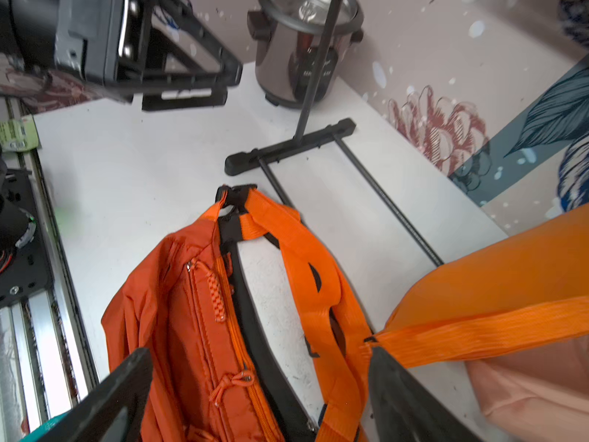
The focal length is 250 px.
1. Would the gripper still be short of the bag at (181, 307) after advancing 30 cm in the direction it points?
No.
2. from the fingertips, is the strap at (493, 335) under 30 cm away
Yes.
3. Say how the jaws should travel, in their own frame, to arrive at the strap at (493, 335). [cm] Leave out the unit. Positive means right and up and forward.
[16.5, -6.0, 6.1]
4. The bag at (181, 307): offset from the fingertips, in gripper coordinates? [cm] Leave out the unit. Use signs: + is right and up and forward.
[-9.8, -14.2, 16.6]
